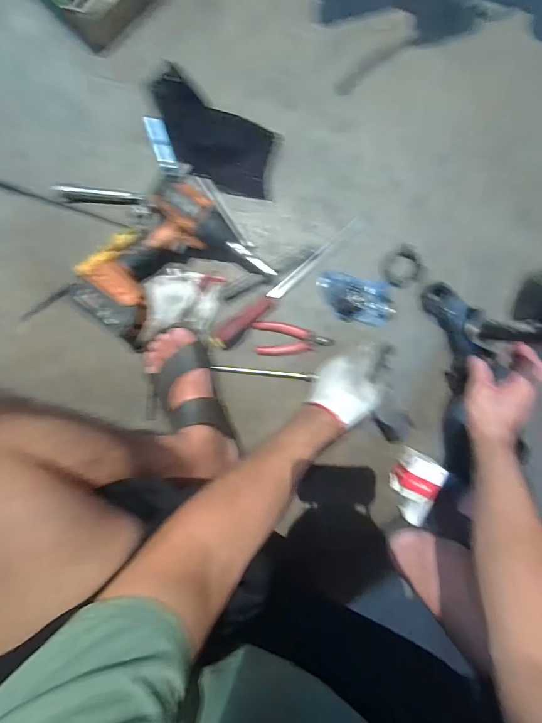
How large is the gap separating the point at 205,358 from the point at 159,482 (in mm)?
265

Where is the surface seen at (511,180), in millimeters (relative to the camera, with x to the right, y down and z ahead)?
(371, -279, 553)

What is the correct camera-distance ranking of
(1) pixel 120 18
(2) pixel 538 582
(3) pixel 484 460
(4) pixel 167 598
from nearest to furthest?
(4) pixel 167 598 → (2) pixel 538 582 → (3) pixel 484 460 → (1) pixel 120 18

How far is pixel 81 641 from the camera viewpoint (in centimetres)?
21.5

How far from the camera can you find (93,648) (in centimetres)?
20.9

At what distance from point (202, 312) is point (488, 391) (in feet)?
1.424

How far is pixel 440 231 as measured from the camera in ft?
1.876

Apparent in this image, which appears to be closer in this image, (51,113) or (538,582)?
(538,582)

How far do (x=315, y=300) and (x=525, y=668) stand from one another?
48.3 centimetres

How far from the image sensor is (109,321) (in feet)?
1.729

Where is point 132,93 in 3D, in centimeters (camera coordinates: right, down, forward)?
(-21.3, -41.2, 55.3)

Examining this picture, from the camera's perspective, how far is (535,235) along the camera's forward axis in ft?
1.895

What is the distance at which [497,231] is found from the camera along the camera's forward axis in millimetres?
575

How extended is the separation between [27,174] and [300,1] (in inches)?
19.60

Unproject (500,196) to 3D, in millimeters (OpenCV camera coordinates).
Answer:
(359, -258, 562)

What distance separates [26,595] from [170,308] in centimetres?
41.1

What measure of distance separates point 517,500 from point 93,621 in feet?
1.368

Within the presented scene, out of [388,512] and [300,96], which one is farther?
[388,512]

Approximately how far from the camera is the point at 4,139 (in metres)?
0.565

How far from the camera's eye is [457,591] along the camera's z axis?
1.611 feet

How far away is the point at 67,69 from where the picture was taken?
21.63 inches

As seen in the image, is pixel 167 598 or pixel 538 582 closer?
pixel 167 598

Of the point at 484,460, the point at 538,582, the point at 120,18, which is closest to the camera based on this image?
the point at 538,582
